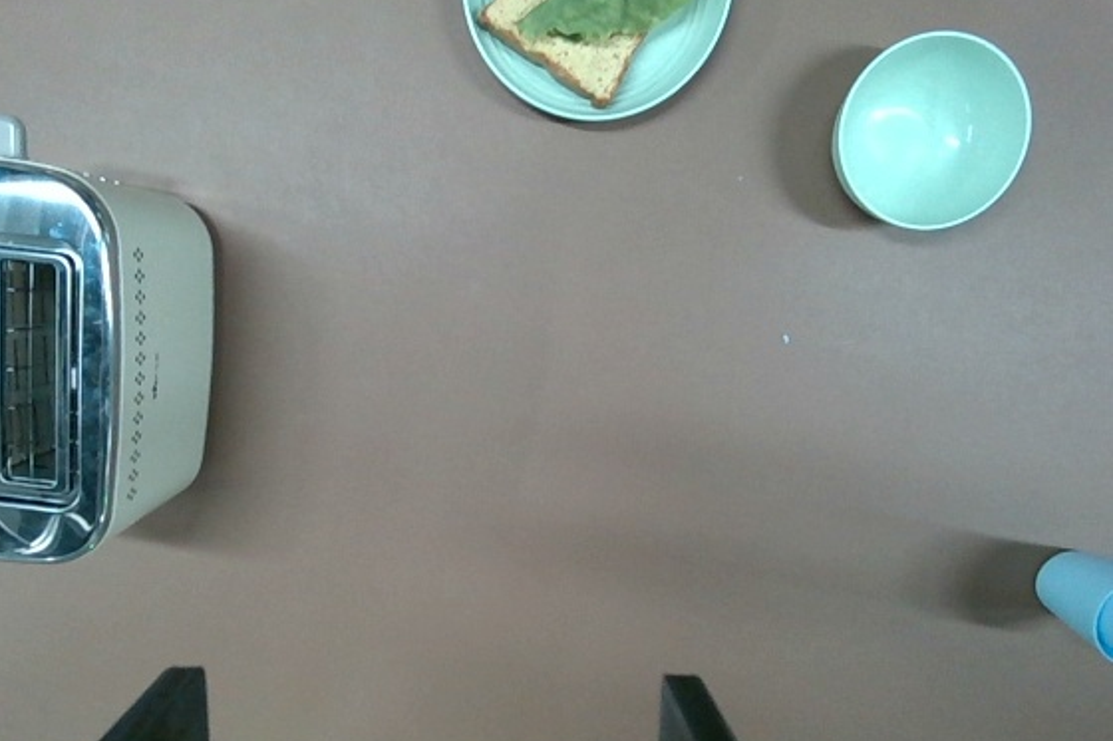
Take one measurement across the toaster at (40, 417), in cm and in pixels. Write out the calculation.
Real span ≈ 25.0 cm
Endpoints: (40, 163), (40, 561)
Apparent span = 561 − 163 = 398 px
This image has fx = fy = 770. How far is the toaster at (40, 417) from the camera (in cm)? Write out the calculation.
Depth = focal length × real span ÷ apparent span = 770 × 25.0 ÷ 398 = 48.4 cm
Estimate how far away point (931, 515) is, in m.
0.65
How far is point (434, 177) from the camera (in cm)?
61.2
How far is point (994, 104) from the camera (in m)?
0.55
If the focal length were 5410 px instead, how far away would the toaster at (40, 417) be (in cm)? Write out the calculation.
Depth = focal length × real span ÷ apparent span = 5410 × 25.0 ÷ 398 = 339.8 cm
